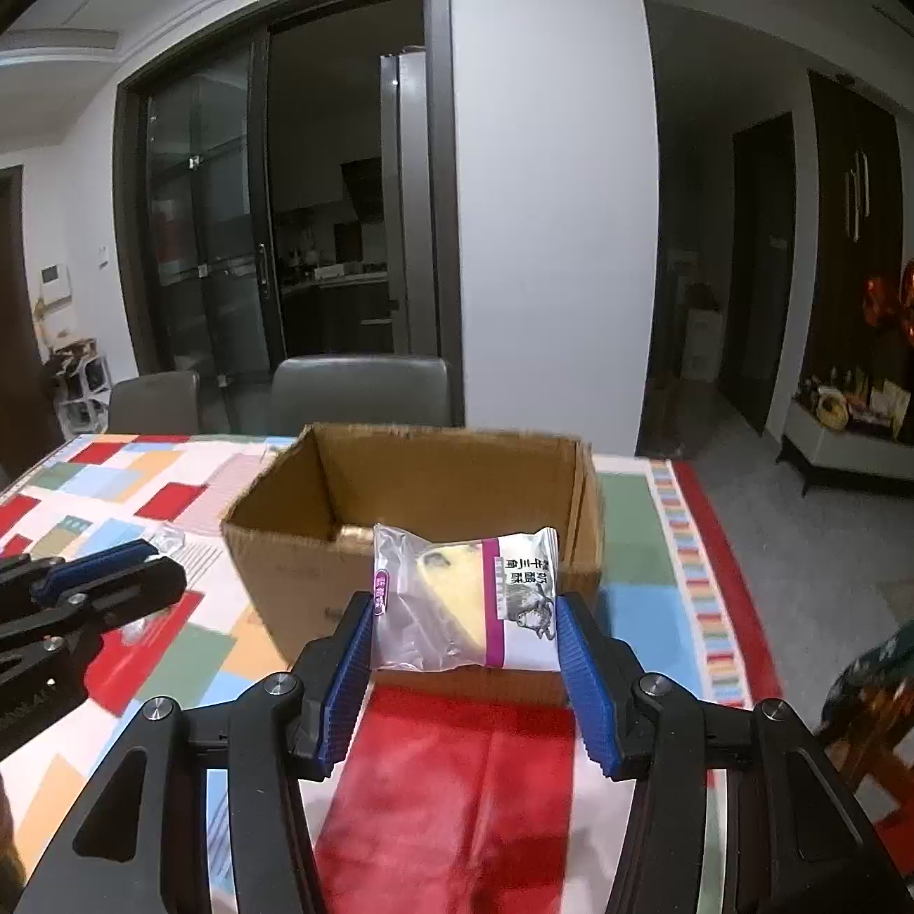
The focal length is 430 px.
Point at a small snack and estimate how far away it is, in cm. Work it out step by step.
Location: (453, 604)
Endpoints: (375, 597), (554, 599)
Size in pixels = sqrt((554 - 375)**2 + (599 - 597)**2) = 179 px
Real size ~ 4.9 cm
Distance = focal length * real size / size in pixels = 430 * 4.9 / 179 = 11.8 cm
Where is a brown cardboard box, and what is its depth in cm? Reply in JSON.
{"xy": [438, 484], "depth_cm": 36.7}
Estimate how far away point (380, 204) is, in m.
3.085
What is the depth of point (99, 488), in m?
0.589
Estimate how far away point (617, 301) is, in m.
1.171
